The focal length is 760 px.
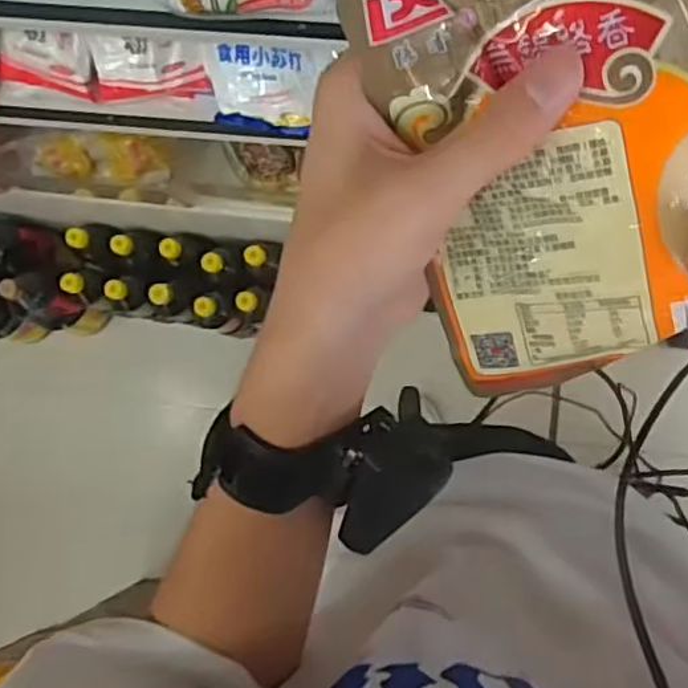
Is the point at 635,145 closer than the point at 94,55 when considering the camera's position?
Yes

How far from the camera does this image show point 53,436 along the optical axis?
5.379ft

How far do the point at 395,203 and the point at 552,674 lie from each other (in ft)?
0.799

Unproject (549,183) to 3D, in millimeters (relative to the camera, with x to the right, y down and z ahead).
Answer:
(71, -56, 251)

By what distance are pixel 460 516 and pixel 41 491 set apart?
1.334m

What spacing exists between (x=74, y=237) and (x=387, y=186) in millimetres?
1311

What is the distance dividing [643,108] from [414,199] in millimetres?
79

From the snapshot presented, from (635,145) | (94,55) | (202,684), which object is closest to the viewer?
(635,145)

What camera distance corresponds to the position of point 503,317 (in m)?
0.291

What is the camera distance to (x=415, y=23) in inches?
9.18

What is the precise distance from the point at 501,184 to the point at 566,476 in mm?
362

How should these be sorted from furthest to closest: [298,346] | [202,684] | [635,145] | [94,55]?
[94,55], [202,684], [298,346], [635,145]

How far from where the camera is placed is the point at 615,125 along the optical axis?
0.233m

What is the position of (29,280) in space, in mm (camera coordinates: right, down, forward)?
(-554, -124, 1463)

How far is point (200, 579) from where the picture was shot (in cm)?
36.9

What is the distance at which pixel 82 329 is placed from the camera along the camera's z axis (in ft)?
5.419

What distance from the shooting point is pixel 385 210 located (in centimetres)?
24.1

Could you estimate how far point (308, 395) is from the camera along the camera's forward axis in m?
0.289

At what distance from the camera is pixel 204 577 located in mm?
369

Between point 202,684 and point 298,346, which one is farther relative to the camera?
point 202,684

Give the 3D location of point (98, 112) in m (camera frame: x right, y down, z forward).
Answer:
(-0.264, -0.261, 0.868)

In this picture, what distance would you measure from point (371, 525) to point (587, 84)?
0.203 metres
